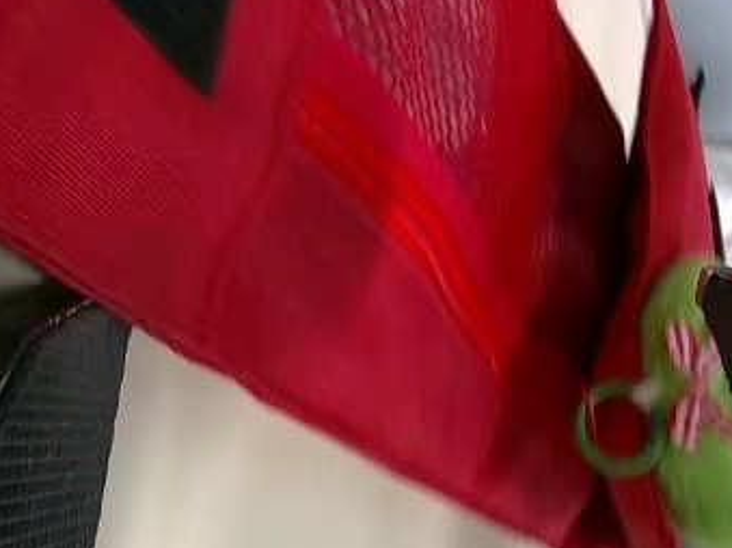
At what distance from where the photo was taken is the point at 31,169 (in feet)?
0.251

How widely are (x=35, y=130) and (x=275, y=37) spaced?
0.037 metres

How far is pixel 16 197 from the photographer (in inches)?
2.97

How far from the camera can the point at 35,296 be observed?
3.14 inches

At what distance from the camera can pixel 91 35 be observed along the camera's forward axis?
7.9cm

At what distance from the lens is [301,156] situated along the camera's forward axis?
112 millimetres

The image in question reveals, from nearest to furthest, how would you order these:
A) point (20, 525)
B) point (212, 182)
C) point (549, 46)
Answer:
point (20, 525) < point (212, 182) < point (549, 46)

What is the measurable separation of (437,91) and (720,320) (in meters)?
0.074

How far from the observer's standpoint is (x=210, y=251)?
3.85 inches

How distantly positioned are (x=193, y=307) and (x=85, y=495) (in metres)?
0.024

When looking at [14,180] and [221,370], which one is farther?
[221,370]

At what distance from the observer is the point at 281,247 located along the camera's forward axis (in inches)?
4.32

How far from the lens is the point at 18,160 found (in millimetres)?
75

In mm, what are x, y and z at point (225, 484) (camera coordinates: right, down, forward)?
(-19, 28, 115)

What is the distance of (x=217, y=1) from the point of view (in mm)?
93

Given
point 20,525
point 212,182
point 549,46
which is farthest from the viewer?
point 549,46

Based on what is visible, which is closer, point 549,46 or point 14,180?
point 14,180

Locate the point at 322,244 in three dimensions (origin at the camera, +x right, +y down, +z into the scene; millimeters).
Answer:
(-6, -4, 118)

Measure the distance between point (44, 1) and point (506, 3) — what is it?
5.63 inches

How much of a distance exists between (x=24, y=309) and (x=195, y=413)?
0.034 metres

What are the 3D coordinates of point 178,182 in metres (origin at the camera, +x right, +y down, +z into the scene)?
(-0.020, -0.010, 0.091)

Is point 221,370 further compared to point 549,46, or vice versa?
point 549,46
